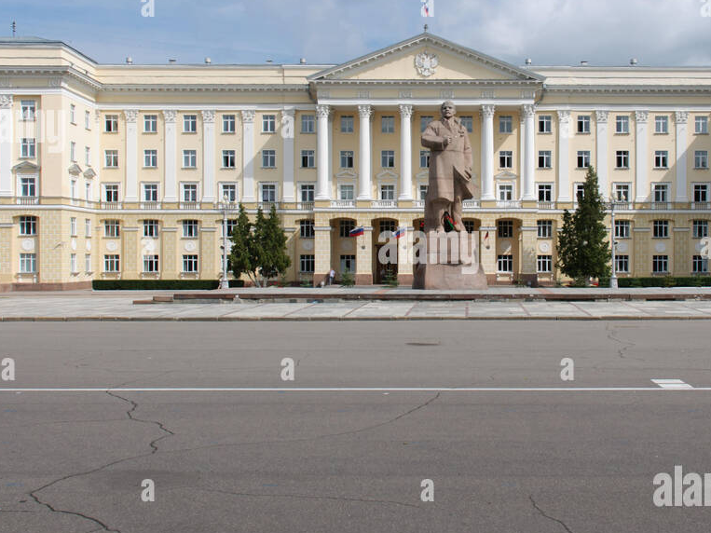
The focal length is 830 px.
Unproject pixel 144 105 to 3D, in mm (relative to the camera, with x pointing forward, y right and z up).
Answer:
(80895, -19725, 15128)

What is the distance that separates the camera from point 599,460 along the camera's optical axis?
7.13m

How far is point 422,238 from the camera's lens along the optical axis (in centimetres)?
3600

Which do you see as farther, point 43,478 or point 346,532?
point 43,478

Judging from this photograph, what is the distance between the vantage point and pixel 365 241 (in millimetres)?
76572

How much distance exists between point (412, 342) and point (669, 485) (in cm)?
1246

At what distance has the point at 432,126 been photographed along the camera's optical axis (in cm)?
3511

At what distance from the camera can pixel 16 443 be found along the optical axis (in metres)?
8.43

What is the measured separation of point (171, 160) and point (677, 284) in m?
47.4

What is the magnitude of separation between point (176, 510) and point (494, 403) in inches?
205

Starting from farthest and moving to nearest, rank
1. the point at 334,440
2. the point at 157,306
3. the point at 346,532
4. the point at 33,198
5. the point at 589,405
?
the point at 33,198
the point at 157,306
the point at 589,405
the point at 334,440
the point at 346,532

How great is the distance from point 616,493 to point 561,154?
75.5m

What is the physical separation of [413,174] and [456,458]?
72.4 metres

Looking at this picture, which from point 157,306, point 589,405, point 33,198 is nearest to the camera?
point 589,405

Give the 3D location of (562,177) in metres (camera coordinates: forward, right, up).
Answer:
(78.42, 19.84, 8.55)

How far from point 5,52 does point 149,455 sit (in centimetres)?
7404

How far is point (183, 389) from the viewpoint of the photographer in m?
11.9

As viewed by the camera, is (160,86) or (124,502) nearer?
(124,502)

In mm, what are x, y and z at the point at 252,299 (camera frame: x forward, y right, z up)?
(37235, -4493, -1477)

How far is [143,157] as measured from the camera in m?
81.1

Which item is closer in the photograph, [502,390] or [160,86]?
[502,390]

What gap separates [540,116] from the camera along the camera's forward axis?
3117 inches

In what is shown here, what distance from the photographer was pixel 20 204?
73.3 m
